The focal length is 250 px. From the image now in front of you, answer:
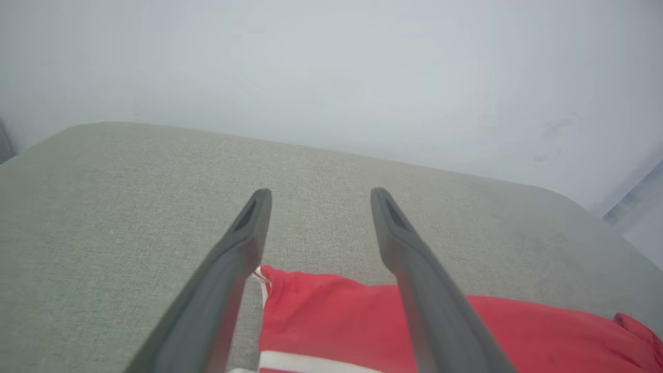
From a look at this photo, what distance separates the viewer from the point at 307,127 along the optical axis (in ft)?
2.14

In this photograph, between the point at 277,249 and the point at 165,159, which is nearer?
the point at 277,249

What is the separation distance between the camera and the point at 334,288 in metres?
0.23

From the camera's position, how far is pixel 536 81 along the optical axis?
632 mm

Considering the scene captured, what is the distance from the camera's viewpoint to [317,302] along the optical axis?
21.7 cm

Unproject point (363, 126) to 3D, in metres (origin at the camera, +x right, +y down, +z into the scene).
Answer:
(0.086, -0.129, 0.663)

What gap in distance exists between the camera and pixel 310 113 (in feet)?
2.08

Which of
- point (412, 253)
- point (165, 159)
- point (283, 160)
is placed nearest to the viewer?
point (412, 253)

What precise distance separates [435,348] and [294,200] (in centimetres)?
29.5

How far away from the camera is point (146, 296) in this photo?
0.667 ft

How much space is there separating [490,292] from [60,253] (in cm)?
43.2

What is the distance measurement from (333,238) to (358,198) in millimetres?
94

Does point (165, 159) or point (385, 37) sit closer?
point (165, 159)

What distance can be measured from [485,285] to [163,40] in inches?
27.83

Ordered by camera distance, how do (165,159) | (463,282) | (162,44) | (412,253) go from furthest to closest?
1. (162,44)
2. (165,159)
3. (463,282)
4. (412,253)

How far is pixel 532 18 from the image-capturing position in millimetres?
553

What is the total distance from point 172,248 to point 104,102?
56.1cm

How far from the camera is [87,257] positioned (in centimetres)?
21.9

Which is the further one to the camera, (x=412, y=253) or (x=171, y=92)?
(x=171, y=92)

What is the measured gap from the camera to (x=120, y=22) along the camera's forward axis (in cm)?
49.9

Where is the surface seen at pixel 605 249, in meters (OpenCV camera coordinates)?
(0.478, 0.130, 0.419)

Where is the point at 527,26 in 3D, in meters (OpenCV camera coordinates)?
(0.446, -0.337, 0.561)

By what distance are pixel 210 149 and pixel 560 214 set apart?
660mm
